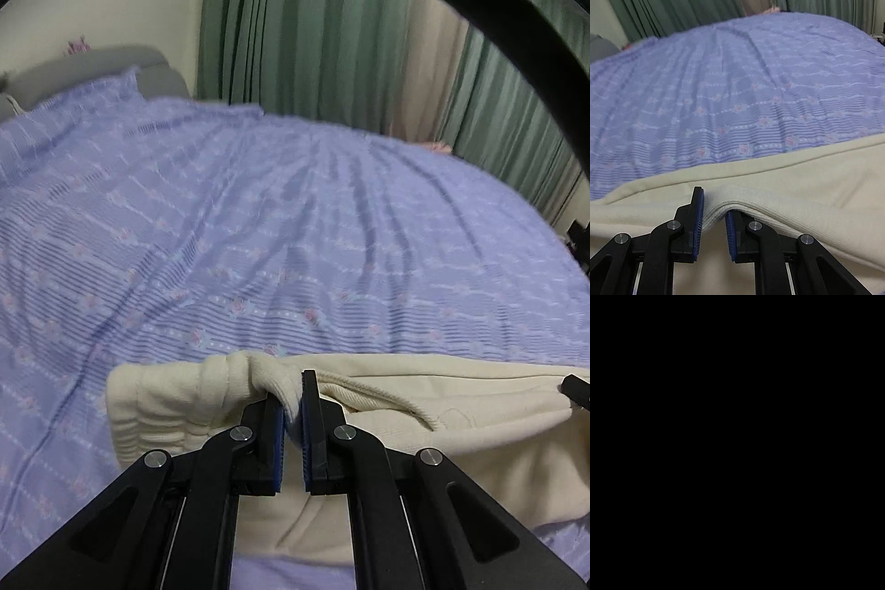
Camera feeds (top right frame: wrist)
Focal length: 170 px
Input: Which is the closer of the two, the surface at (x=650, y=73) or the surface at (x=734, y=224)?
a) the surface at (x=734, y=224)
b) the surface at (x=650, y=73)
Output: a
Input: Would you say the surface at (x=809, y=131) is behind the surface at (x=857, y=202), depth-wise, from the camera's view?
a) Yes
b) No
Output: a
Input: Which is more close to camera, the surface at (x=638, y=62) or the surface at (x=798, y=111)?
a) the surface at (x=798, y=111)
b) the surface at (x=638, y=62)
Output: a
